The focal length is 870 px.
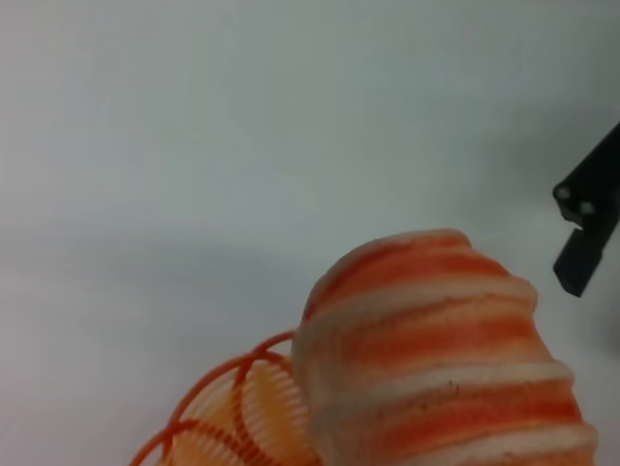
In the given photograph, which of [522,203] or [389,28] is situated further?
[389,28]

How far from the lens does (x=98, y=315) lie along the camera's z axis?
1.243ft

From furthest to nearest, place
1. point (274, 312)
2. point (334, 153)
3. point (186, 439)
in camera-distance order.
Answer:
point (334, 153)
point (274, 312)
point (186, 439)

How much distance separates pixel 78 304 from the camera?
15.07 inches

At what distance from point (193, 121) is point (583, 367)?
0.223 m

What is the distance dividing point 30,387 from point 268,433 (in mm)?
108

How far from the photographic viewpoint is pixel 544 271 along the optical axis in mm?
382

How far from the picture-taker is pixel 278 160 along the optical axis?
0.430m

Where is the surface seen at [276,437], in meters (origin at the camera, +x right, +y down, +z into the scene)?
(-0.012, 0.073, 0.315)

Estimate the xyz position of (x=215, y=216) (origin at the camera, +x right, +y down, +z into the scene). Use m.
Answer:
(-0.045, -0.008, 0.410)

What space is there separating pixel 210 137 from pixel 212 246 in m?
0.069

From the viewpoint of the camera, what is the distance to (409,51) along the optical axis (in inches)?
18.67

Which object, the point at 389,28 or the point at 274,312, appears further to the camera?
the point at 389,28

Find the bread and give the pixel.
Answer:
(446, 409)

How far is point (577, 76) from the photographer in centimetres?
45.6

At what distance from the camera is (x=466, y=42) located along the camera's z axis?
0.476 m

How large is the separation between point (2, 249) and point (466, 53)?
25.7 centimetres

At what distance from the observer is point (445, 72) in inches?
18.21
